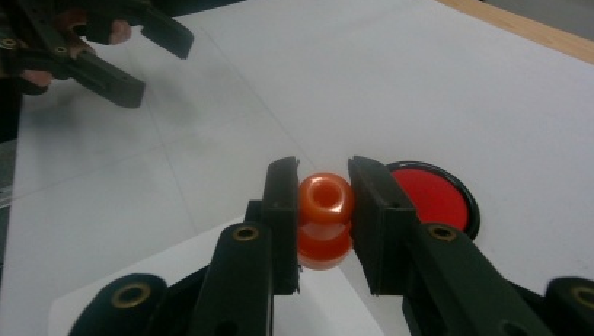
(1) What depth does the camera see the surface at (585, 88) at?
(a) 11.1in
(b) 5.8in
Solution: (a) 11.1in
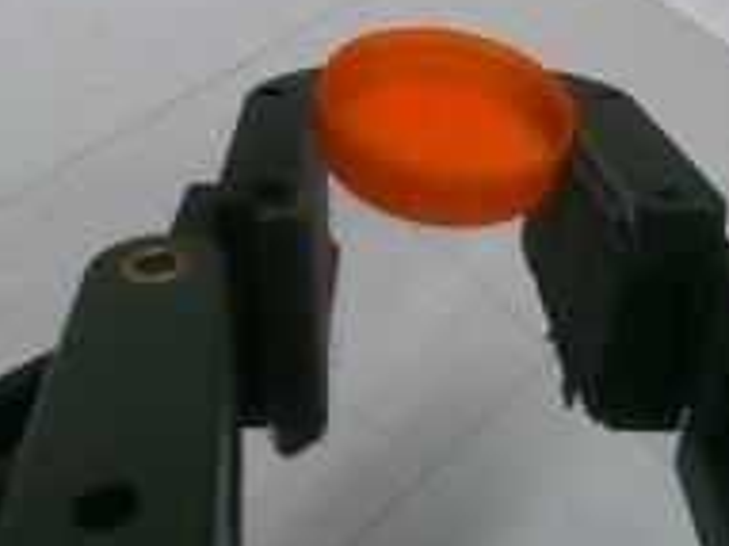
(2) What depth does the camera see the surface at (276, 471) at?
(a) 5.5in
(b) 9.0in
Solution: (a) 5.5in
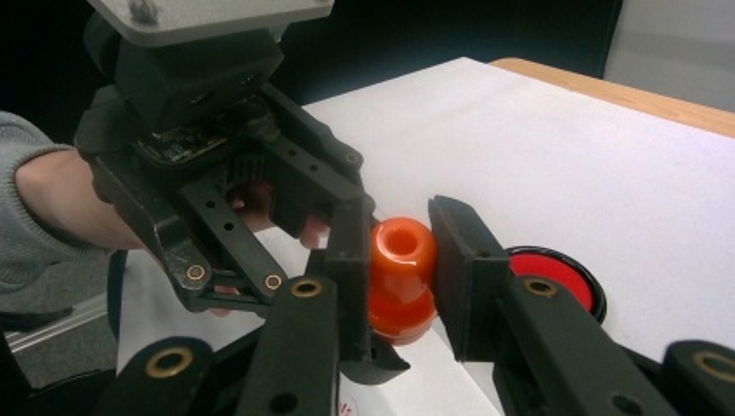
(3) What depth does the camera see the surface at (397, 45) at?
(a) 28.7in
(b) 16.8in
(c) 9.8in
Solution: (a) 28.7in
